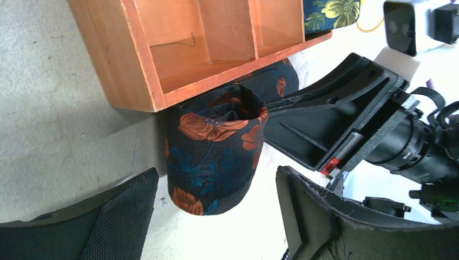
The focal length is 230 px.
How far do I shift left or right to line up with the wooden tray located at column 171, row 47? [centimeters]
left 3.5 cm
Moving forward 3.3 cm along where it's aimed, does the hand stay short of the wooden tray located at column 171, row 47? Write 1 for yes and 0 for no.
1
